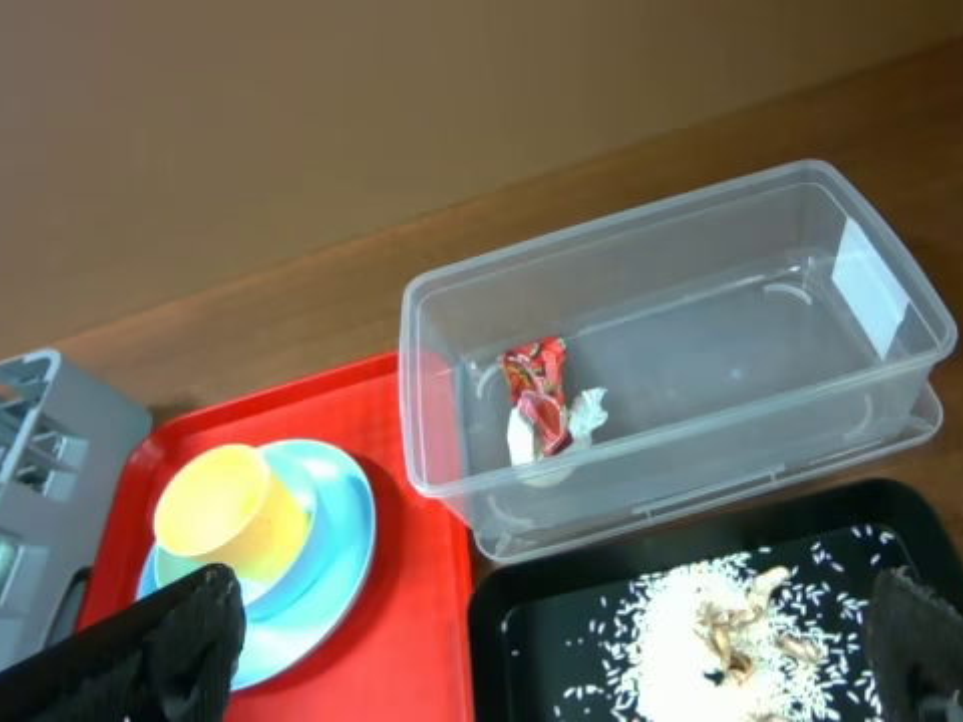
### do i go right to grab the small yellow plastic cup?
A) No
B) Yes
A

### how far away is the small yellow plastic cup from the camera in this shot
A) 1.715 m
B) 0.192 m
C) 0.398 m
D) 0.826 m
C

